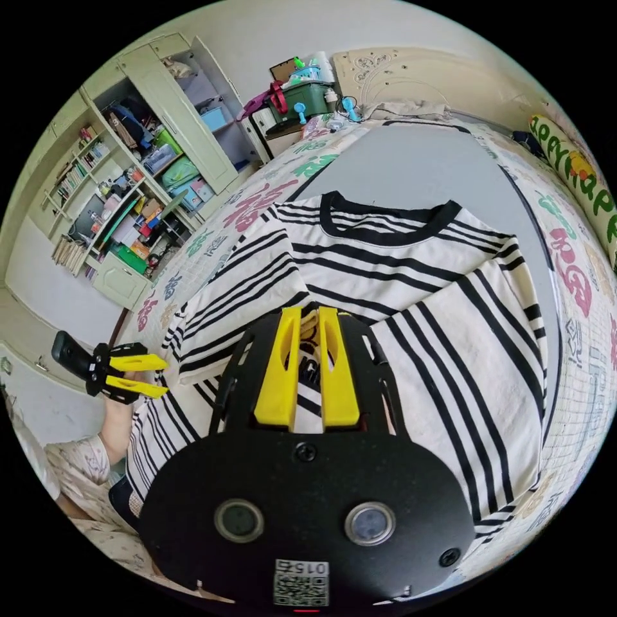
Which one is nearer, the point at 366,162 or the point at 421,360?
the point at 421,360

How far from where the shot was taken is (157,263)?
2437 mm

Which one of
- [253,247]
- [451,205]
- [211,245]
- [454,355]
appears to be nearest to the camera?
[454,355]

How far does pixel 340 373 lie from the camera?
0.076 m

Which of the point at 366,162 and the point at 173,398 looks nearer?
the point at 173,398

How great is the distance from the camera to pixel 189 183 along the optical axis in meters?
1.908

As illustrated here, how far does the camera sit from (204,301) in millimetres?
347

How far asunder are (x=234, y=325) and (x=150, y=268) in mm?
3337

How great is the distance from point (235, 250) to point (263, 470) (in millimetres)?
412

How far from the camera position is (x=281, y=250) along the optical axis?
1.035ft

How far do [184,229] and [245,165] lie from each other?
5.243 feet

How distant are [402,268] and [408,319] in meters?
0.075

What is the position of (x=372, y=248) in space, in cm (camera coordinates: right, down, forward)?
(9.4, -9.8, 25.0)

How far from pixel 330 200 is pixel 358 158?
0.318 meters

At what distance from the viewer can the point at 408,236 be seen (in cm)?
24.4

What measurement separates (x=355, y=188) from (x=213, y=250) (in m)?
0.438

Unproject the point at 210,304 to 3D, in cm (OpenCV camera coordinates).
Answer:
(-19.7, -2.1, 33.4)

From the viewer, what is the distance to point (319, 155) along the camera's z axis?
0.594 meters

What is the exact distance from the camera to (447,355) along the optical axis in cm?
16.1

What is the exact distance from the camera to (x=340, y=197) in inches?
13.66

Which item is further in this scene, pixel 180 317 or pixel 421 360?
pixel 180 317

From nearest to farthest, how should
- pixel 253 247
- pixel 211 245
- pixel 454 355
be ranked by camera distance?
pixel 454 355, pixel 253 247, pixel 211 245

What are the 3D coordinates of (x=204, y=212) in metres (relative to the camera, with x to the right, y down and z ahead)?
(-1.579, -1.547, 2.241)
